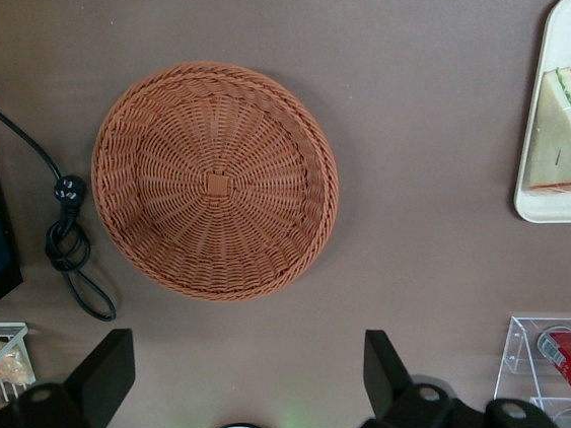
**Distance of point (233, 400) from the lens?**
64.8 centimetres.

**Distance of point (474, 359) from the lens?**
59.7 centimetres.

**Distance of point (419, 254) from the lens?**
54.0 centimetres.

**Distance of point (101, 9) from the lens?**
44.8 centimetres.

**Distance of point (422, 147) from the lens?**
48.8 centimetres.

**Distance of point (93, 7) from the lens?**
44.8 centimetres.

